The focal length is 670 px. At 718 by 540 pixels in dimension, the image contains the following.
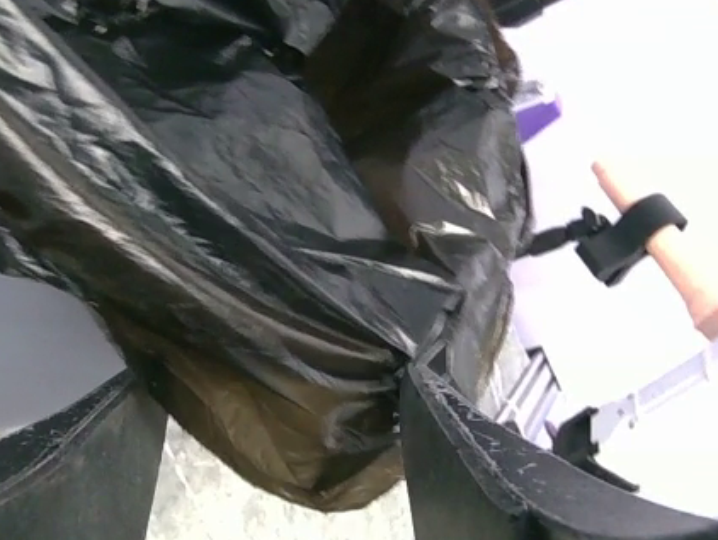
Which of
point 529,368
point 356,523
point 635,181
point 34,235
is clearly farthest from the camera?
point 529,368

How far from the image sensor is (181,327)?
11.6cm

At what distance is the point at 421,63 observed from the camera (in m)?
0.285

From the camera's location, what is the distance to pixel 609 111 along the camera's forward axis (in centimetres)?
83.8

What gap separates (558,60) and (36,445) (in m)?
0.858

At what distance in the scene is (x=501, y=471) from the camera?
87 mm

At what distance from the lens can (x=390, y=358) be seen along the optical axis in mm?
137

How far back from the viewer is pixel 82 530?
9.1 centimetres

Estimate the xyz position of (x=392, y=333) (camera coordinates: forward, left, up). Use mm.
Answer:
(139, -7, -13)

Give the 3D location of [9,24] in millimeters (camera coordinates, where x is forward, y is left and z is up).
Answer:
(91, 49, 34)

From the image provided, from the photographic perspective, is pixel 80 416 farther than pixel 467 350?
No

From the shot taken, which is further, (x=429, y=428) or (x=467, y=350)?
(x=467, y=350)

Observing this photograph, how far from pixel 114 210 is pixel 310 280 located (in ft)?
0.132

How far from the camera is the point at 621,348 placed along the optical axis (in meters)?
0.925

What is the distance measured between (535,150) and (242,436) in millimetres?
823

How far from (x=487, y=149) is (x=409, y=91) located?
4.4cm

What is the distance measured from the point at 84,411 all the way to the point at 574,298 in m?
0.894

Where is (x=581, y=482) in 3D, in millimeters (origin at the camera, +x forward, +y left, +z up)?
(83, -27, -26)

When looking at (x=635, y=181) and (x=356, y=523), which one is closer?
(x=356, y=523)

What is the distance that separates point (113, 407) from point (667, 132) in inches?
32.96

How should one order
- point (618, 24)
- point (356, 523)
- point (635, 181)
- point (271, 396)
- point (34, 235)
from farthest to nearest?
point (618, 24), point (635, 181), point (356, 523), point (271, 396), point (34, 235)

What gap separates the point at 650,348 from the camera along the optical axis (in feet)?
2.978

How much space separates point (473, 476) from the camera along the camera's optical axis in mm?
85
